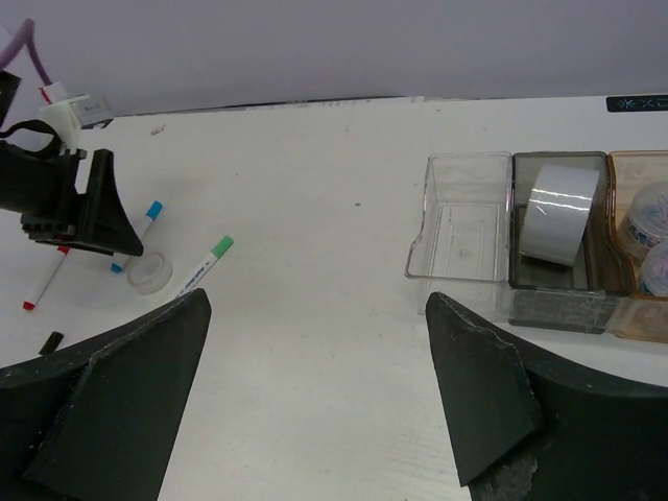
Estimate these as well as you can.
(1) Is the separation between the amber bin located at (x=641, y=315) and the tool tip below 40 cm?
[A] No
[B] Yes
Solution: B
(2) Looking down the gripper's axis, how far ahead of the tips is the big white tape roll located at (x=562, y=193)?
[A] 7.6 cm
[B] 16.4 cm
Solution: B
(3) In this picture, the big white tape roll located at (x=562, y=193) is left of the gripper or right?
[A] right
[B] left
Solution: A
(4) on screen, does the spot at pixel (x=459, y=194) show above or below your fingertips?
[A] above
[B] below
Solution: A
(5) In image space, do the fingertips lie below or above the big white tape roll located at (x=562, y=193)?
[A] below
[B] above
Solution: A
